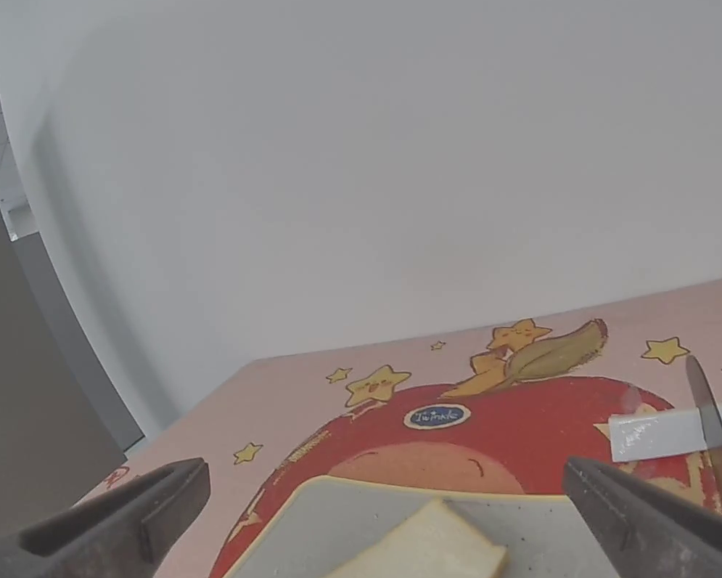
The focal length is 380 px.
Point column 333, row 477 and the white strip @ column 691, row 429: which of them is farther from the lens?
point column 333, row 477
Determine whether point column 658, row 338 is positioned at a distance of less than 20 inches from the camera. Return a boolean.
true
Say which is nearer to the lens: point column 566, row 140 or point column 359, row 57.
point column 566, row 140
